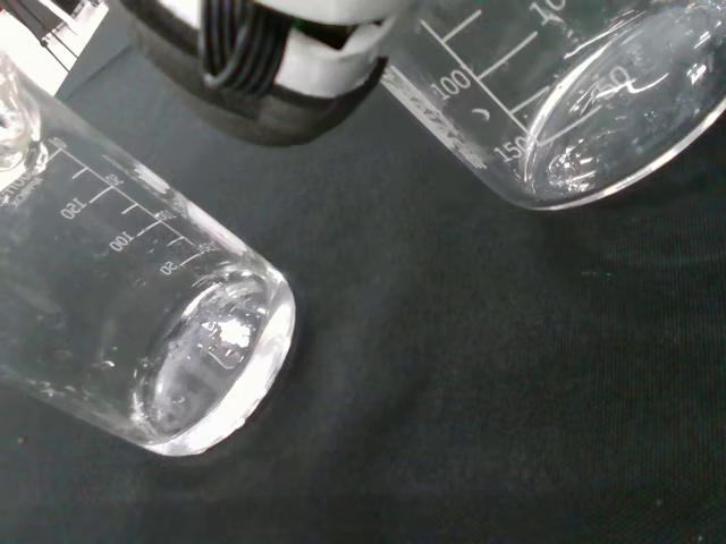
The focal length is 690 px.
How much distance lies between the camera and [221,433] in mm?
191

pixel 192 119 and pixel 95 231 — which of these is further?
pixel 192 119

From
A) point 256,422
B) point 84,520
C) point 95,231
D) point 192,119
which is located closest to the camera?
point 95,231

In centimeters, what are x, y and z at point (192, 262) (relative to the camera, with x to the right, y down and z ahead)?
(-4.6, -0.3, 18.6)

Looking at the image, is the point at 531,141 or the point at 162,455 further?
the point at 162,455

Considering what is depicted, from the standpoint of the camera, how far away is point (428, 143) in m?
0.211

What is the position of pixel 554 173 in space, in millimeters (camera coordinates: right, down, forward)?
(41, -22, 153)

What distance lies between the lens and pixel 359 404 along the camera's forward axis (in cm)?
16.7

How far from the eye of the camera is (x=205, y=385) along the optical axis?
0.616 ft

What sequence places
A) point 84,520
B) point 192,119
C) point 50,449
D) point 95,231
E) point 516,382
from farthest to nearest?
point 192,119, point 50,449, point 84,520, point 95,231, point 516,382

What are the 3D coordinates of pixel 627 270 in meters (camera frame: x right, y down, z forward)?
(0.053, -0.001, 0.141)

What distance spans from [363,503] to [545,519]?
42 millimetres

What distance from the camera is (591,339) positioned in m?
0.137

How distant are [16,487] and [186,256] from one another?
13.1 centimetres

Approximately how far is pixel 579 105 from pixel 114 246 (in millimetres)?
112

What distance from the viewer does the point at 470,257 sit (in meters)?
0.171

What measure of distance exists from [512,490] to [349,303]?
76 mm

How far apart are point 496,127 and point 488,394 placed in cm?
5.7

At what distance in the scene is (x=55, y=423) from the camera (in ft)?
0.853

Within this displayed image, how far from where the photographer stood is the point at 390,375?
6.52 inches

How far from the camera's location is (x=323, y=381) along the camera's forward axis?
179 millimetres

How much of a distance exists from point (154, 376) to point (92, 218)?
1.79 inches
